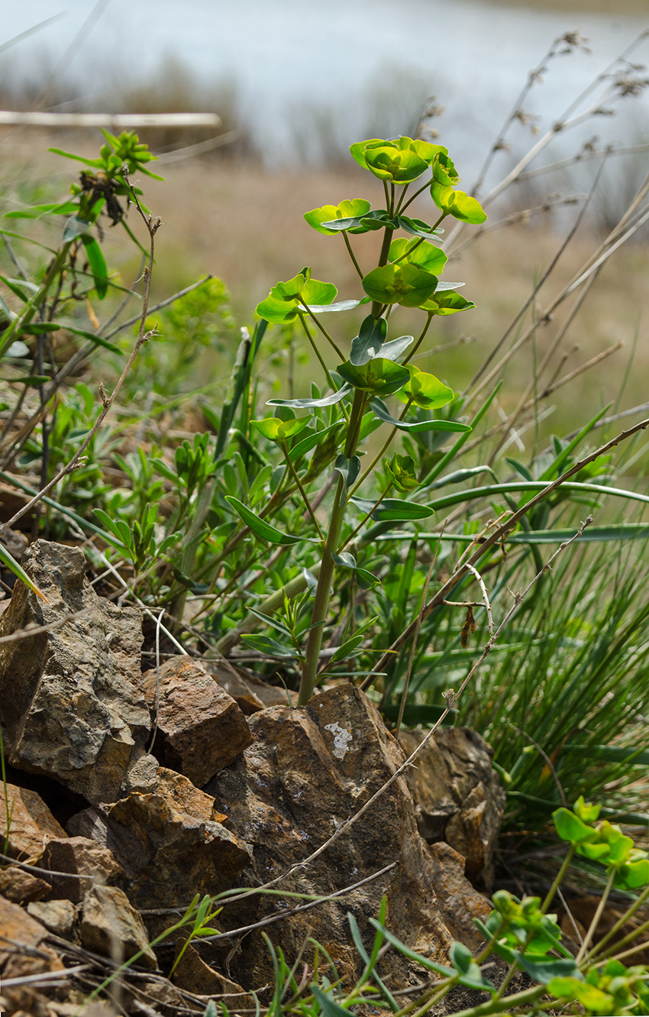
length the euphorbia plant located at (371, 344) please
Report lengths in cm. 22.7 centimeters
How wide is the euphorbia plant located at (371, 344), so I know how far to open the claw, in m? 0.084 meters
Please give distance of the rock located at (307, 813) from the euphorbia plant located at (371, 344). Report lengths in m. 0.200 meters
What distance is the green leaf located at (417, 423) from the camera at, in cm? 40.7 centimeters
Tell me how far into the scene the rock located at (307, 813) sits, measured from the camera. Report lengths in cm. 43.3 centimeters
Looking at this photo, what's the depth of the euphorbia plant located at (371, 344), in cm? 39.4 centimeters
